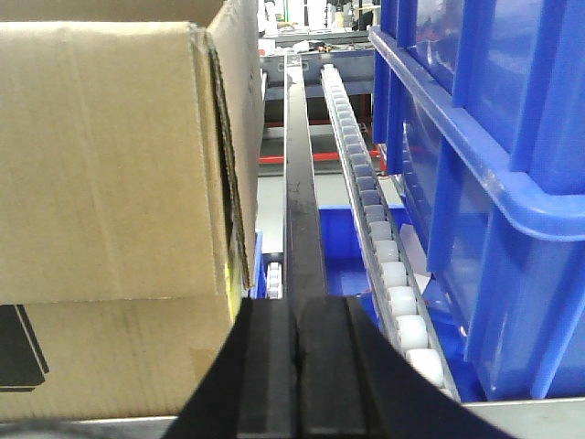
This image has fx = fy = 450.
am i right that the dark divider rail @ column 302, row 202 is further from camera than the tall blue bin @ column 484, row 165 Yes
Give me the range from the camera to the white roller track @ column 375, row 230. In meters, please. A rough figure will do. 0.50 m
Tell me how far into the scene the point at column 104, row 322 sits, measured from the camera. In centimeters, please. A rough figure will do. 25 cm
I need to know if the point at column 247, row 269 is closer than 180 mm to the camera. No
